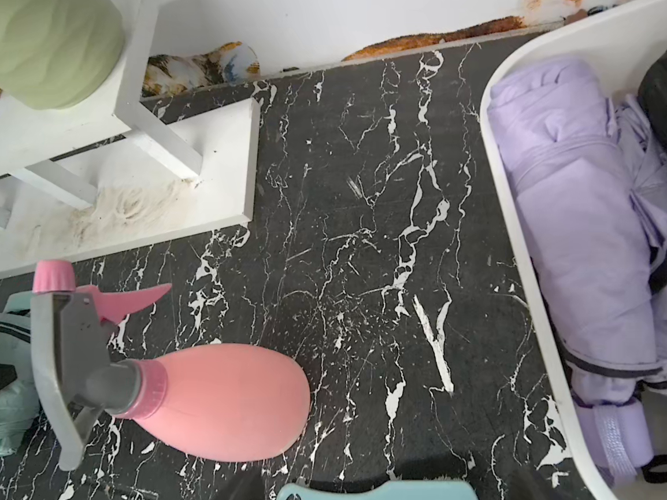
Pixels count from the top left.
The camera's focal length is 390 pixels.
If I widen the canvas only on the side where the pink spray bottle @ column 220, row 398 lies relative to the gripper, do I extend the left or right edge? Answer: Left
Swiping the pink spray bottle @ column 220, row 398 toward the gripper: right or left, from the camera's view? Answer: Right
